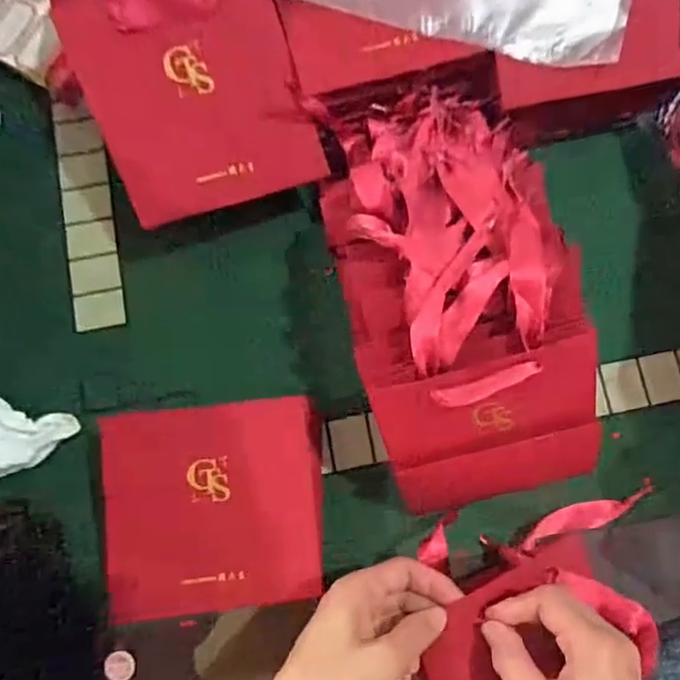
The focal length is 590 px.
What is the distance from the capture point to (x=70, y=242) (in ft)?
1.812

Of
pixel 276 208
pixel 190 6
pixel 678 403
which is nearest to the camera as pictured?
pixel 678 403

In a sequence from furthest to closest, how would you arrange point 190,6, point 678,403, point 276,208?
point 276,208 > point 190,6 > point 678,403

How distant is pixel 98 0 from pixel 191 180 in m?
0.114

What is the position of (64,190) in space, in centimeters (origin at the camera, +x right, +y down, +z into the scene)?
(-20.9, -11.1, 56.3)

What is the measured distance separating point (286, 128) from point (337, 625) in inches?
13.74

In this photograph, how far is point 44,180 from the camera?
567 mm

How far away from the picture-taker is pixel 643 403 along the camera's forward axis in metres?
0.411

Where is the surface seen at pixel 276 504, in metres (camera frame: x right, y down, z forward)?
(-0.039, 0.118, 0.416)

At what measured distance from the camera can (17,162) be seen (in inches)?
22.60

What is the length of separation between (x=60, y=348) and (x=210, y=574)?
223 millimetres

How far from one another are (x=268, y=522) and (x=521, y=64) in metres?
0.374

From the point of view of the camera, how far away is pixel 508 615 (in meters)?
0.321

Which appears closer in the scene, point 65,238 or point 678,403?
point 678,403

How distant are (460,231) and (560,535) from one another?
22.0 centimetres

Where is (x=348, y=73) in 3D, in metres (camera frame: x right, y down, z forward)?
(0.016, -0.185, 0.464)

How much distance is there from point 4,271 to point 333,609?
0.391 meters

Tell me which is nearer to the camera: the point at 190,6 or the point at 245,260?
the point at 190,6

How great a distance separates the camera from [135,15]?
1.514 feet

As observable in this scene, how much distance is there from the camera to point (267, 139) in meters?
0.478

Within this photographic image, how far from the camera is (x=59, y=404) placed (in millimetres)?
501

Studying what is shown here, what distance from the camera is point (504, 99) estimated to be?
1.458 feet
